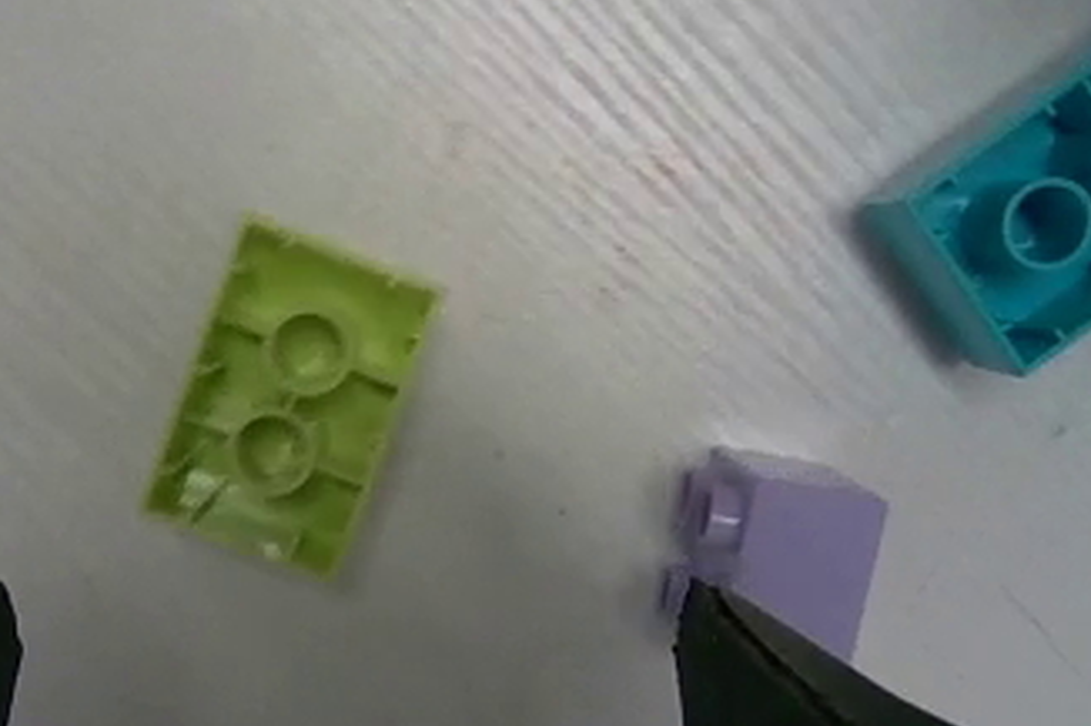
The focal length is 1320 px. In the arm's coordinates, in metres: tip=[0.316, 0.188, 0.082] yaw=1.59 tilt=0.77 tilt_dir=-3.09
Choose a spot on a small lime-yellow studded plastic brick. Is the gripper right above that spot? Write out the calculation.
Small lime-yellow studded plastic brick: pixel (289, 406)
Where the gripper would land: (373, 519)
Gap right in the image ≈ -0.012 m
Gap up in the image ≈ 0.020 m
Image right, in the arm's axes = (cos(yaw), sin(yaw)) = (cos(1.59), sin(1.59)) = (-0.019, 1.000)
Image up, in the arm's axes = (-sin(yaw), cos(yaw)) = (-1.000, -0.019)
Move = gap right × image right + gap up × image up = -0.012 × (-0.019, 1.000) + 0.020 × (-1.000, -0.019) = (-0.020, -0.012) m
Target = tip + move = (0.316, 0.188) + (-0.020, -0.012) = (0.296, 0.176) m
Distance to move = √((-0.020)² + (-0.012)²) = 0.023 m
Lined up (within 0.02 m)? 0.023 ≥ 0.02, so no
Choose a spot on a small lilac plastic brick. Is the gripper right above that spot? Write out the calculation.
Small lilac plastic brick: pixel (781, 533)
Where the gripper would land: (373, 519)
Gap right in the image ≈ 0.059 m
Gap up in the image ≈ 0.004 m
Image right, in the arm's axes = (cos(yaw), sin(yaw)) = (cos(1.59), sin(1.59)) = (-0.019, 1.000)
Image up, in the arm's axes = (-sin(yaw), cos(yaw)) = (-1.000, -0.019)
Move = gap right × image right + gap up × image up = 0.059 × (-0.019, 1.000) + 0.004 × (-1.000, -0.019) = (-0.005, 0.059) m
Target = tip + move = (0.316, 0.188) + (-0.005, 0.059) = (0.311, 0.247) m
Distance to move = √((-0.005)² + 0.059²) = 0.059 m
Lined up (within 0.02 m)? 0.059 ≥ 0.02, so no
